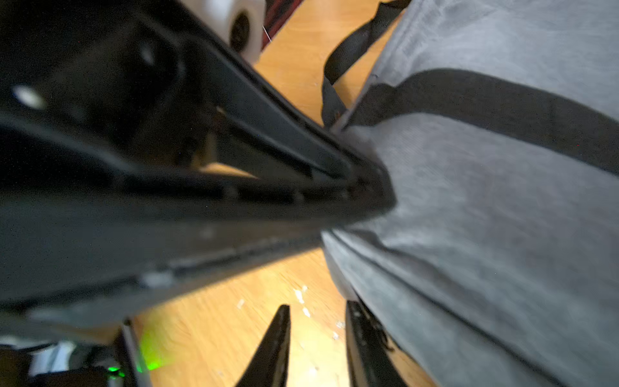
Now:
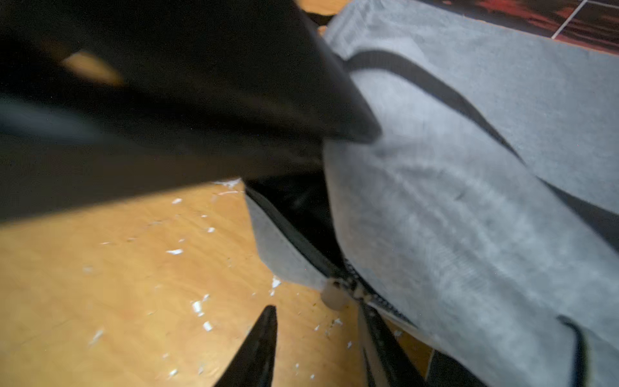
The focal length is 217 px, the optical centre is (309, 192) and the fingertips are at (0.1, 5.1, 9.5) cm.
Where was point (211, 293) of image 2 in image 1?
[309, 286]
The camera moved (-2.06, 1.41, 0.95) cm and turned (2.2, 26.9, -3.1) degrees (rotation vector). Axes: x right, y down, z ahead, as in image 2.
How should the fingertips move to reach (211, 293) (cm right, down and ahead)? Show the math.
Match in image 1: (309, 286)
Lens distortion: small
Corrected for the turn = (309, 286) rotated by (-2.2, -26.9, 3.1) degrees = (191, 306)
Disparity in x = 191 - 211 = -20 px
Pixels from centre = 191 - 309 = -118 px
Depth = (focal length * move right - pixels from centre * move ahead) / disparity = (217 * (-2.06) - (-118) * 0.95) / (-20) = (-447.02 - (-112.1)) / (-20) = -334.92 / (-20) = 16.7 cm
Right of the camera ≈ -7.6 cm
Down from the camera ≈ 7.3 cm
Offset = (right, down, depth) - fingertips = (-7.6, 7.3, 16.7) - (0.1, 5.1, 9.5) = (-7.7, 2.2, 7.2) cm
Is that point where the fingertips would close? no
